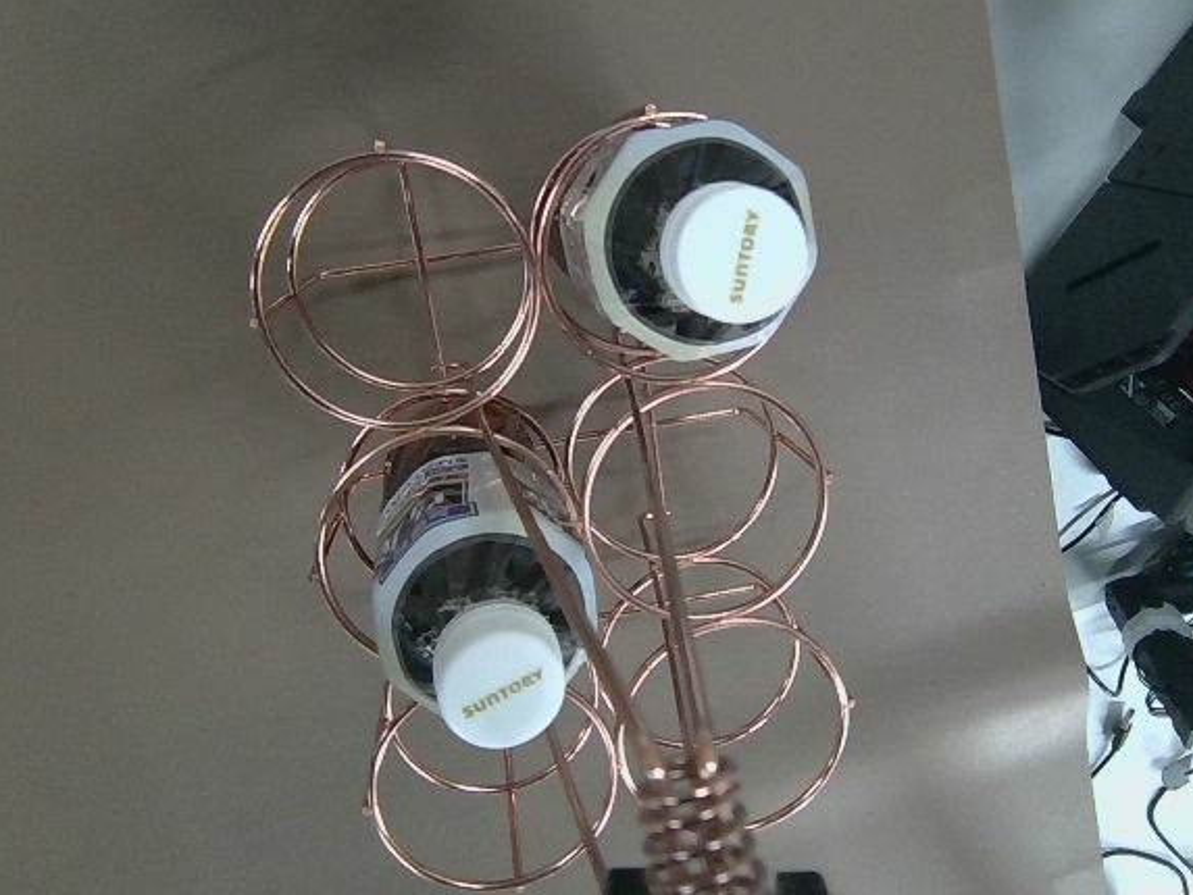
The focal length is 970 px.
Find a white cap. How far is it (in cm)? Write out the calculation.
Position in the image: (735, 254)
Edges: (661, 252), (810, 252)
Size in pixels = 810 - 661 = 149 px
Physical size ~ 3.8 cm
Depth = focal length * physical size / size in pixels = 970 * 3.8 / 149 = 24.7 cm
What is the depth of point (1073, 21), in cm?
52.9
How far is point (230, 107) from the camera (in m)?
0.389
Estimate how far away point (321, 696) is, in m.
0.480
